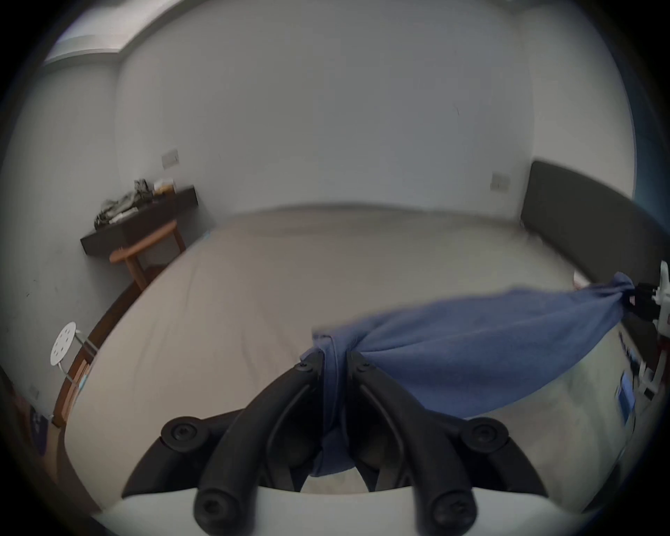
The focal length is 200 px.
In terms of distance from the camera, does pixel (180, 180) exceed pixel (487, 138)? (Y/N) Y
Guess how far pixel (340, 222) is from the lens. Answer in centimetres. 80.1 cm
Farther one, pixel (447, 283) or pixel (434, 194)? pixel (434, 194)
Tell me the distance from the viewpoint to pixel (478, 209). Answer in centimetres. 104.7 cm
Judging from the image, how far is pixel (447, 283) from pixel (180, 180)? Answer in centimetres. 159.7 cm
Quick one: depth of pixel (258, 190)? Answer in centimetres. 107.4 cm
